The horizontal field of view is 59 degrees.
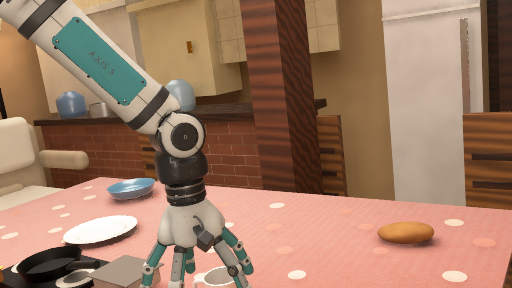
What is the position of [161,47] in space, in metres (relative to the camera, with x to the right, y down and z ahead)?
(-0.840, -0.858, 4.051)

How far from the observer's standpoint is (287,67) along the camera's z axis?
200.4 centimetres

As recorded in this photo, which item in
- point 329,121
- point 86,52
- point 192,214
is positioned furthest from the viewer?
point 329,121

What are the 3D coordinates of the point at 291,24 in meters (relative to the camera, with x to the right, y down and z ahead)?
(0.158, -0.532, 2.029)

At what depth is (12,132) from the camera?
3.894 metres

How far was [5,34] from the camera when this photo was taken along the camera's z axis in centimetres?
503.9

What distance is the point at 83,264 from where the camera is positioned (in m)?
1.230

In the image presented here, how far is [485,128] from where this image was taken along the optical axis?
182.9 centimetres

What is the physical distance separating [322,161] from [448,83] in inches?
41.74

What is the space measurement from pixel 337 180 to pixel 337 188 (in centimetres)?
4.3

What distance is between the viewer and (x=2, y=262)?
1.515m

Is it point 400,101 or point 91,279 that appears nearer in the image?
point 91,279

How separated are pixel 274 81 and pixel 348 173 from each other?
205.1cm

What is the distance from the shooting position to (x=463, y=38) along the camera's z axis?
2629mm

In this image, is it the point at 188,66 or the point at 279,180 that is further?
the point at 188,66

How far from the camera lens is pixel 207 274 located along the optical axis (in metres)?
1.045

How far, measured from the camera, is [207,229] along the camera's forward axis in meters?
0.662

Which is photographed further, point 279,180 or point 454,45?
point 454,45

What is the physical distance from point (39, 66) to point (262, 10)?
4285 mm

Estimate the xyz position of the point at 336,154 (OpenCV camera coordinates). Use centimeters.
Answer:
(40.4, 5.3, 228.8)

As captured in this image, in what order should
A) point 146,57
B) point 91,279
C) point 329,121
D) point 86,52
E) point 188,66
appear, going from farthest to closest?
point 146,57 → point 188,66 → point 329,121 → point 91,279 → point 86,52

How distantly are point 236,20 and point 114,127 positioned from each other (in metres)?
1.456

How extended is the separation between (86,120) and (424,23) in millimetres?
3013
